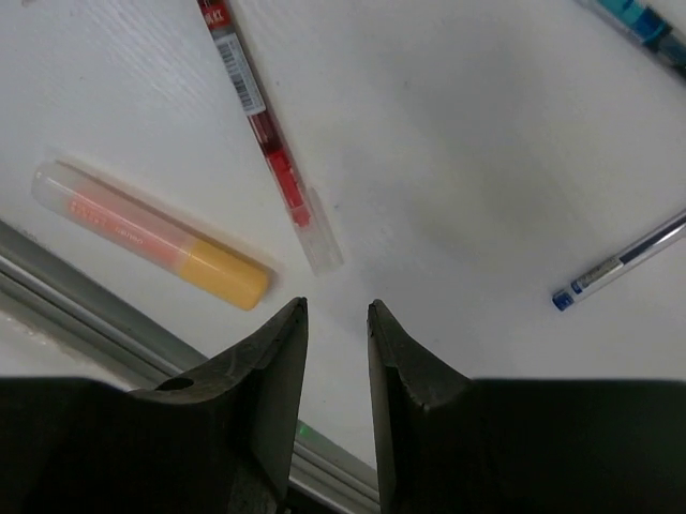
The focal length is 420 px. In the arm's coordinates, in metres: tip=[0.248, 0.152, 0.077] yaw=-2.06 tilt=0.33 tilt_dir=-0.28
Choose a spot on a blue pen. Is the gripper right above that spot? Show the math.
Blue pen: at (635, 18)
Where the gripper would land: (351, 223)
Offset right in the image ≈ 0.101 m
Offset up in the image ≈ 0.088 m
Image right, in the arm's axes = (cos(yaw), sin(yaw)) = (cos(-2.06), sin(-2.06)) = (-0.470, -0.883)
Image up, in the arm's axes = (-sin(yaw), cos(yaw)) = (0.883, -0.470)
Move = offset right × image right + offset up × image up = 0.101 × (-0.470, -0.883) + 0.088 × (0.883, -0.470) = (0.030, -0.131) m
New position = tip + move = (0.248, 0.152) + (0.030, -0.131) = (0.278, 0.021) m
Distance to move = √(0.030² + (-0.131)²) = 0.134 m
Lined up (within 0.02 m)? 0.134 ≥ 0.02, so no
